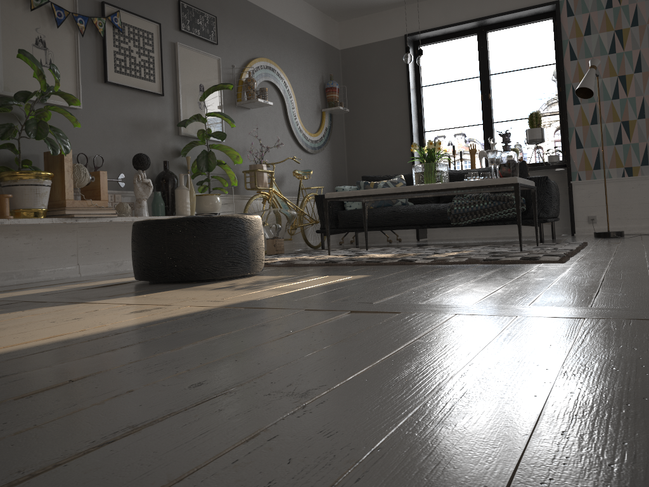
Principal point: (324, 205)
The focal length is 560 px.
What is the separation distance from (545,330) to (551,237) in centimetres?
509

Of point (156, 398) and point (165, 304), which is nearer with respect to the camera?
point (156, 398)

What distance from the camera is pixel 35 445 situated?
71cm

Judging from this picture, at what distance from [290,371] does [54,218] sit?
9.33ft

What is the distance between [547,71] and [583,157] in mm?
32241

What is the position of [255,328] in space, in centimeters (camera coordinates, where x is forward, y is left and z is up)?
(147, 18, -32)

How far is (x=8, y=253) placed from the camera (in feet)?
11.2

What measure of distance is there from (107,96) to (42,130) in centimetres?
105

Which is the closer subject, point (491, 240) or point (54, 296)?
point (54, 296)

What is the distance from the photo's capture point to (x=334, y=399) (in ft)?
2.74

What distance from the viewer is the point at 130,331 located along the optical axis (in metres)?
1.53

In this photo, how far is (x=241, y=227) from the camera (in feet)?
9.74

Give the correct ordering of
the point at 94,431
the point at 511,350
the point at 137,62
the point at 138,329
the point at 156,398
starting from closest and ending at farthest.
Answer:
the point at 94,431
the point at 156,398
the point at 511,350
the point at 138,329
the point at 137,62

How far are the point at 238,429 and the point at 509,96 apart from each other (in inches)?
1513

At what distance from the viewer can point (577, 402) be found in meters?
0.76

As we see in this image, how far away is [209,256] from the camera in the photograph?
285 cm

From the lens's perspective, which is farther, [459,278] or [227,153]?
[227,153]

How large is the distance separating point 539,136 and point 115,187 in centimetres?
457

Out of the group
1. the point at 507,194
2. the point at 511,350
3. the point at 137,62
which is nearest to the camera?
the point at 511,350

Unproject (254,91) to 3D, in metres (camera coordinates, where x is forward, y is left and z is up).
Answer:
(5.45, 0.68, 1.10)

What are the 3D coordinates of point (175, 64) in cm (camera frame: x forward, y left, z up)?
(481, 128, 120)

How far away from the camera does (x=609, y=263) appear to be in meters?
2.70

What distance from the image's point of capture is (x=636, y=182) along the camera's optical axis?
19.3ft
